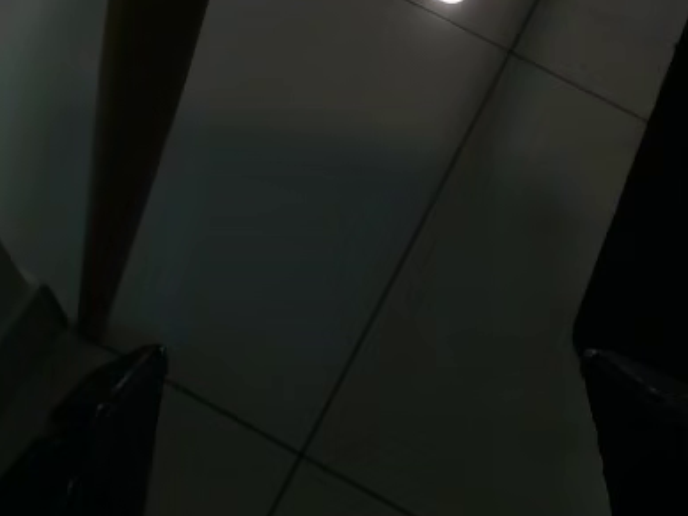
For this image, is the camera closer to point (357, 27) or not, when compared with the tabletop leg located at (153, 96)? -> No
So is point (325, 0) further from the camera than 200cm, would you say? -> No
